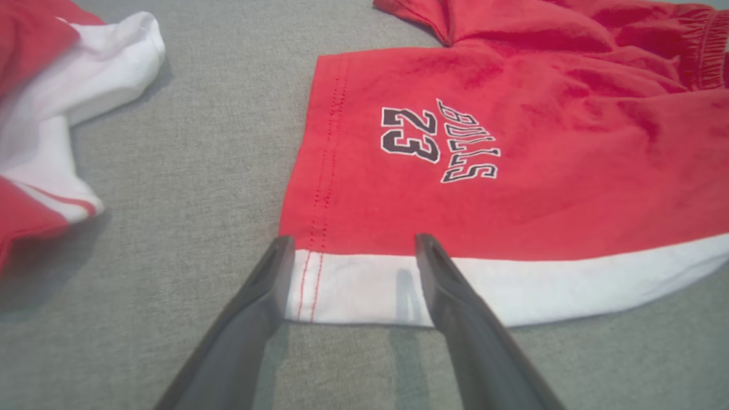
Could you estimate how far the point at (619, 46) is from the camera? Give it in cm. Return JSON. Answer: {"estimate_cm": 24.0}
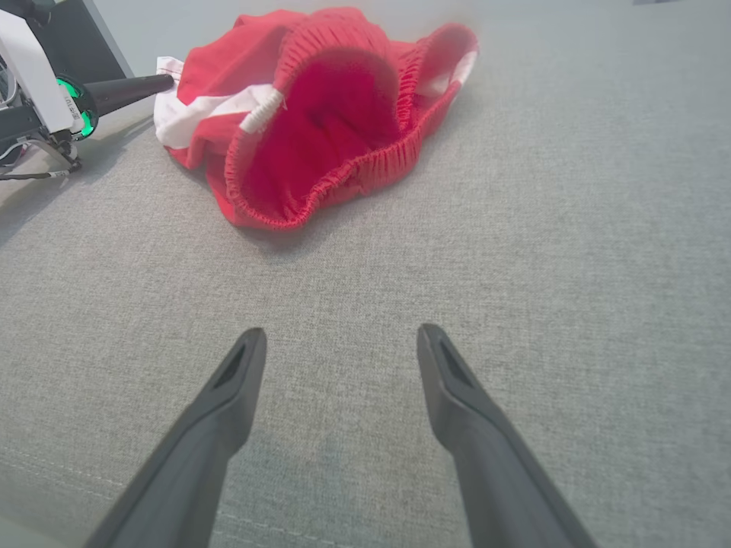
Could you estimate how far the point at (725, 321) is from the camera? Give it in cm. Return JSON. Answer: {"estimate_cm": 12.7}
